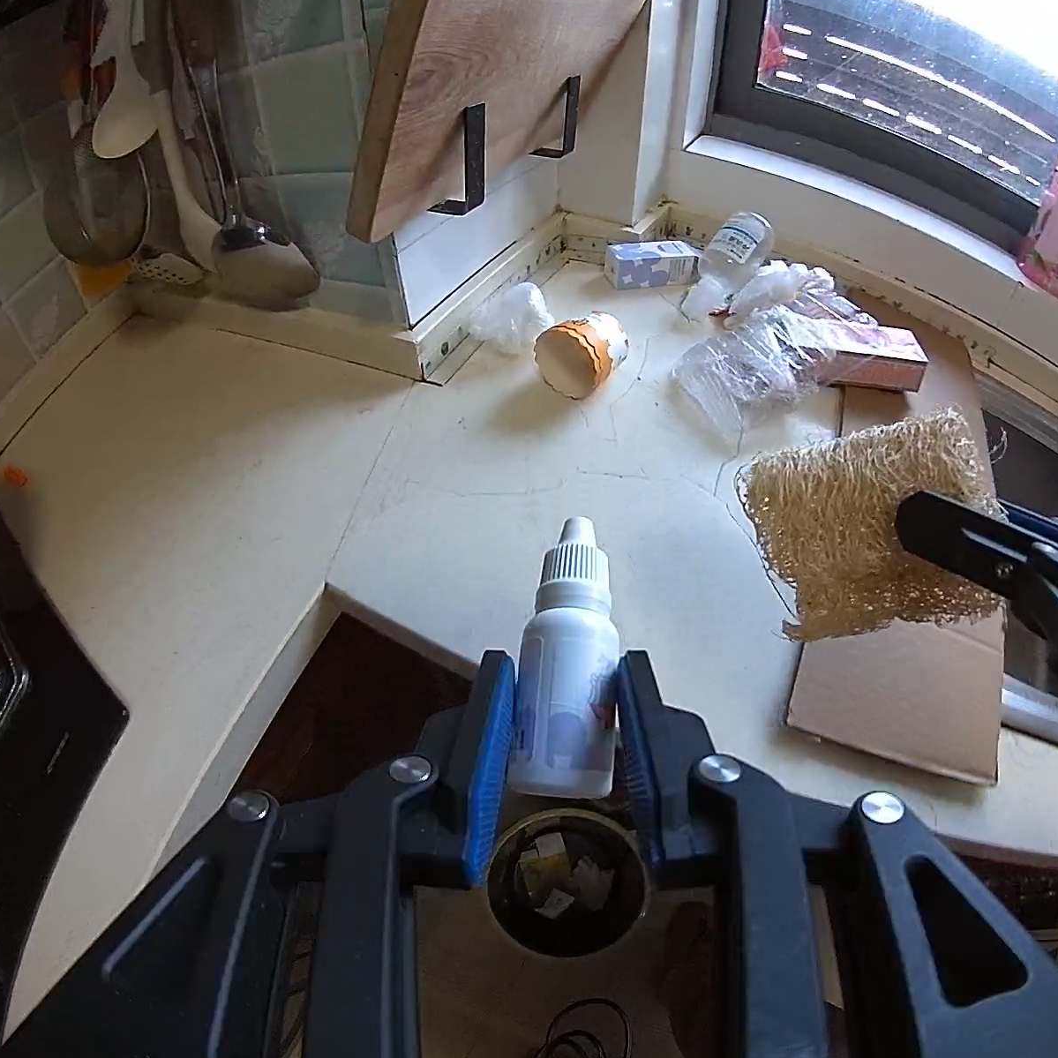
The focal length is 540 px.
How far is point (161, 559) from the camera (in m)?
0.329
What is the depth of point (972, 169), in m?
0.461
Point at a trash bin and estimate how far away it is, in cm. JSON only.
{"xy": [559, 883], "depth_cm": 80.7}
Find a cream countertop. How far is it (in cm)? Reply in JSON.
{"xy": [228, 458], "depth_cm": 38.3}
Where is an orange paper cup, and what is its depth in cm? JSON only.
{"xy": [579, 364], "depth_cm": 39.0}
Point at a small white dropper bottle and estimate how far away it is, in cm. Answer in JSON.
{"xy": [569, 671], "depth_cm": 11.4}
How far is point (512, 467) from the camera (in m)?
0.380
